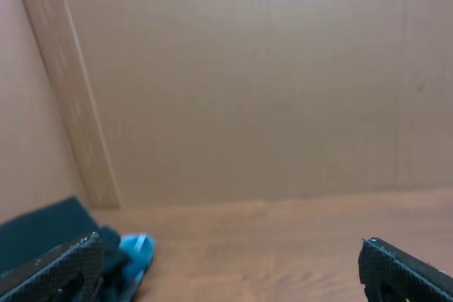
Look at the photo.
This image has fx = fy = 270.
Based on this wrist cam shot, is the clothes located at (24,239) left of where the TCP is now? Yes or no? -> Yes
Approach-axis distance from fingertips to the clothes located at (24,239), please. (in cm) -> 17.9 cm
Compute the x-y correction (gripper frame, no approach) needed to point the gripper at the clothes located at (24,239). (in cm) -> 25.8 cm to the left / 17.1 cm down
